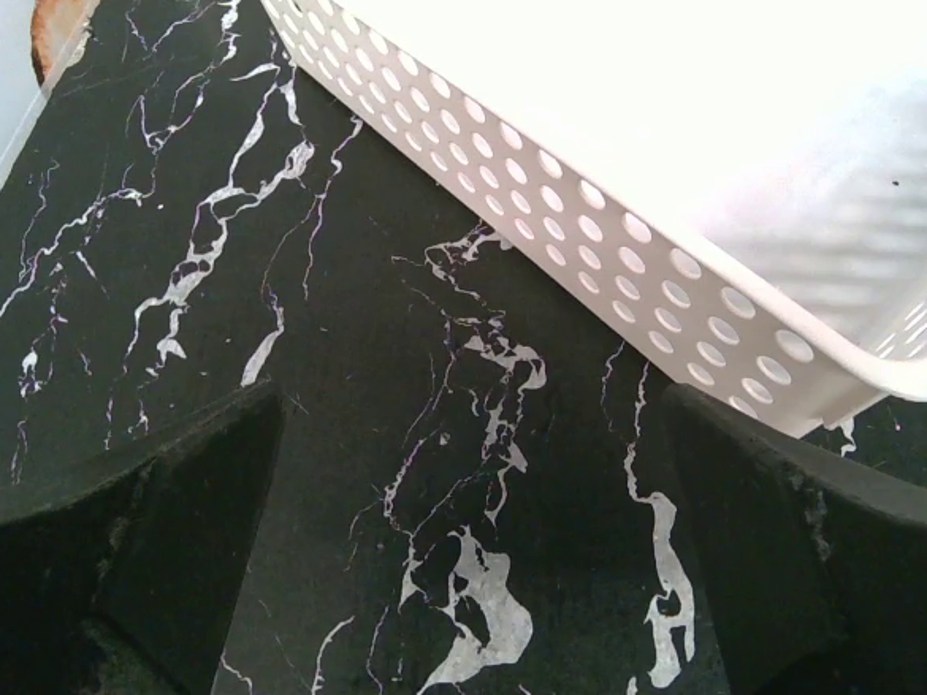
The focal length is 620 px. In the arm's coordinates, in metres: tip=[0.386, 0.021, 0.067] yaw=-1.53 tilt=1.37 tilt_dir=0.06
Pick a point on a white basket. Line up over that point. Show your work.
White basket: pixel (769, 108)
Spot straight below the gripper: (488, 464)
Gap right in the picture ≈ 0.113 m
Gap up in the picture ≈ 0.137 m
Picture right, in the arm's axes = (cos(yaw), sin(yaw)) = (cos(-1.53), sin(-1.53)) = (0.041, -0.999)
Picture up, in the arm's axes = (-sin(yaw), cos(yaw)) = (0.999, 0.041)
Move = gap right · picture right + gap up · picture up = 0.113 · (0.041, -0.999) + 0.137 · (0.999, 0.041) = (0.141, -0.107) m
New position = tip + move = (0.386, 0.021) + (0.141, -0.107) = (0.527, -0.086) m
Length of the move = √(0.141² + (-0.107)²) = 0.177 m
Already lined up (within 0.02 m)? 0.177 ≥ 0.02, so no
